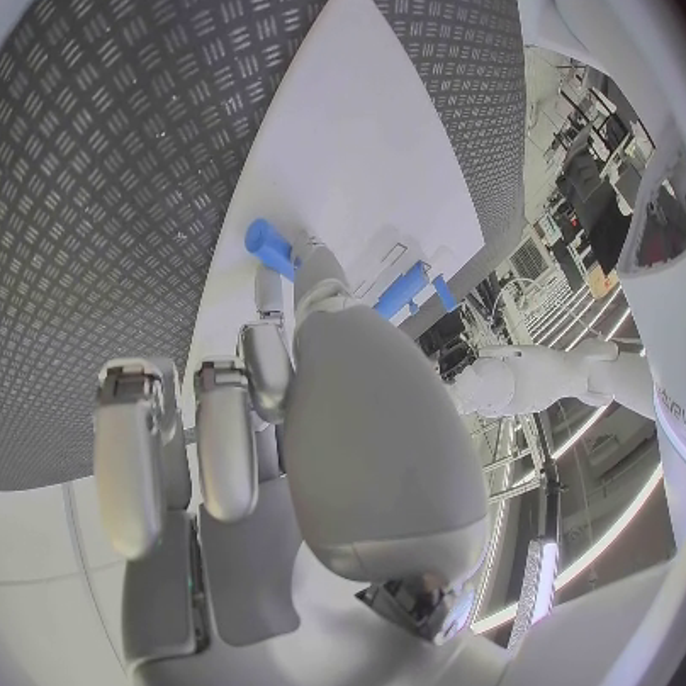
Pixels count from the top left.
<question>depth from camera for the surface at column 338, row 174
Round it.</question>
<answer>0.10 m</answer>
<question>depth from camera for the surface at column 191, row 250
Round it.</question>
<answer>0.09 m</answer>
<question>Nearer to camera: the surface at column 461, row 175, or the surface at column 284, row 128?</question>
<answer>the surface at column 284, row 128</answer>
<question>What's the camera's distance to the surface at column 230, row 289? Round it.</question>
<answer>0.13 m</answer>
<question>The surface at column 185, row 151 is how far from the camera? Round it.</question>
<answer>0.06 m</answer>
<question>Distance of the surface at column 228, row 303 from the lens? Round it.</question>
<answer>0.13 m</answer>
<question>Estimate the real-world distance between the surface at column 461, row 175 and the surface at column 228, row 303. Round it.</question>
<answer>0.20 m</answer>
